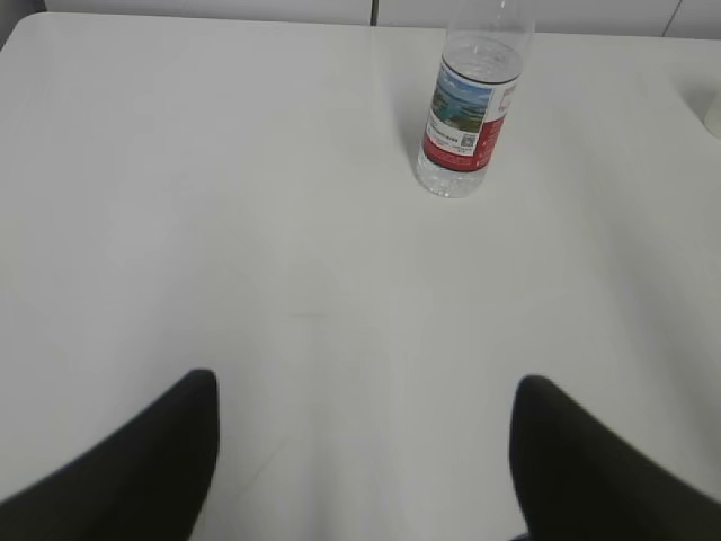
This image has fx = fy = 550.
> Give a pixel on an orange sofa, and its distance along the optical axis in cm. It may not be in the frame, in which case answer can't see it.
can't see it
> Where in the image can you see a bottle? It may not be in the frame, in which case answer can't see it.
[469, 107]
